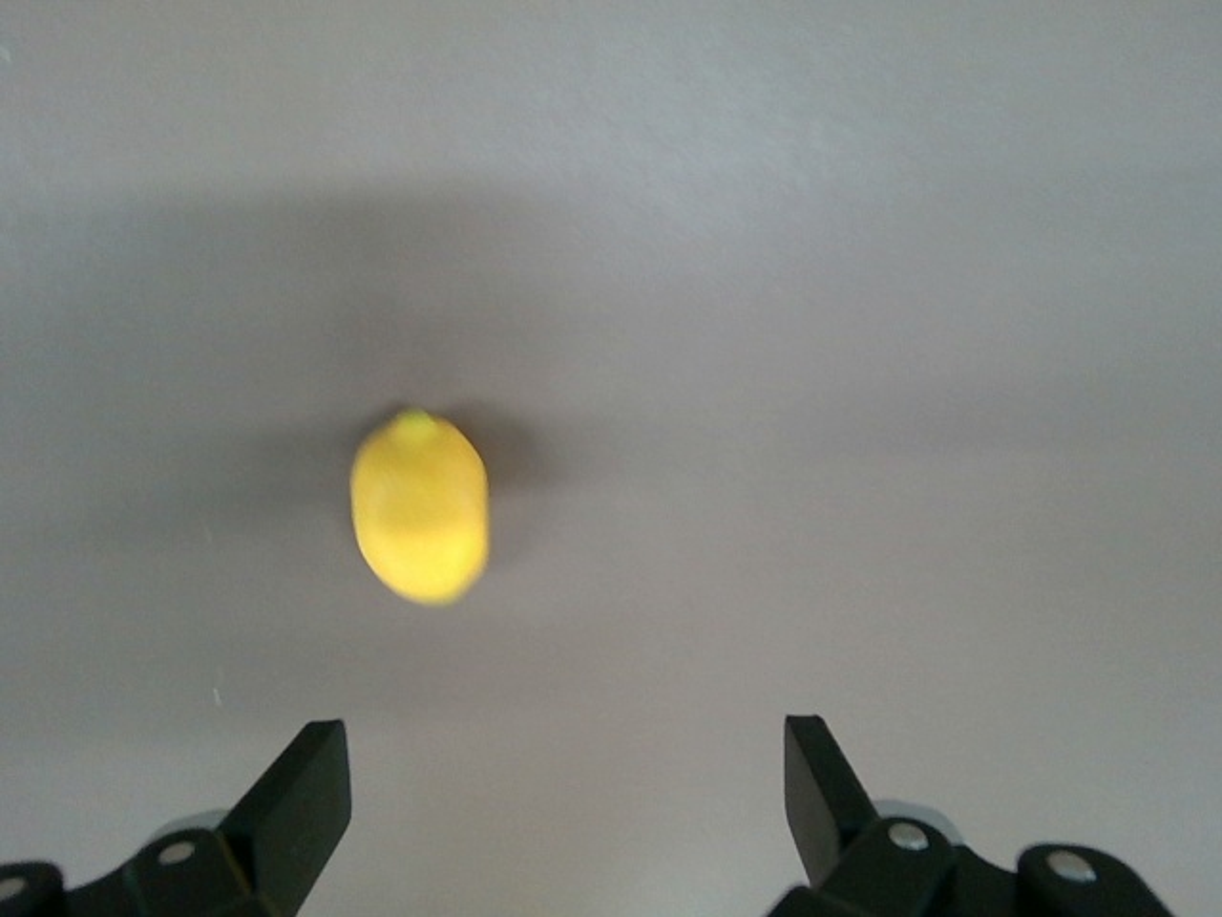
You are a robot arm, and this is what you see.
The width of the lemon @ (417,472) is 0.06 m.
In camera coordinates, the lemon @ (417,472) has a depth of 0.32 m.
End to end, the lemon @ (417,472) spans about 0.09 m.
